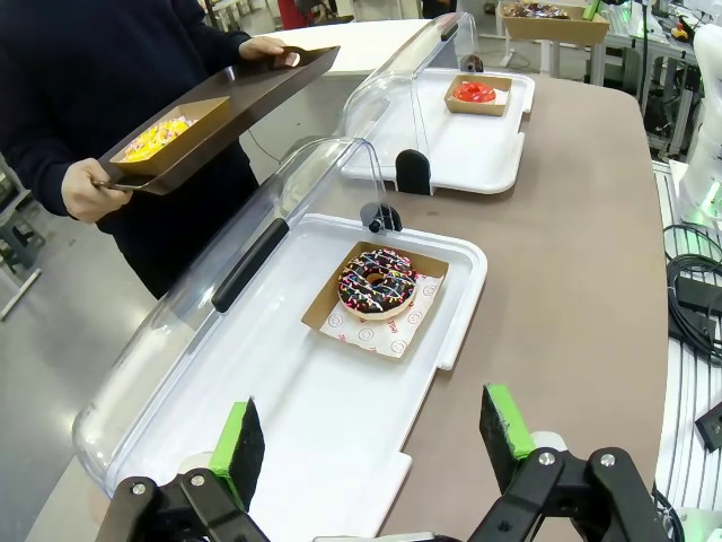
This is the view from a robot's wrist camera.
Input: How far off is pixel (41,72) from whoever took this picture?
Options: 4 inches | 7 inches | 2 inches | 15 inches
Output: 15 inches
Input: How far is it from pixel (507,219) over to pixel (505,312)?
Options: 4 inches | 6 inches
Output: 6 inches
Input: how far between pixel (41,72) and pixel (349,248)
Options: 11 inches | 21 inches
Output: 21 inches
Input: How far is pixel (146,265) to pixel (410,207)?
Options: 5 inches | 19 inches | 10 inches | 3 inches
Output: 19 inches
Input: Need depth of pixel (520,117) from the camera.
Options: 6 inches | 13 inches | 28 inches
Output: 28 inches
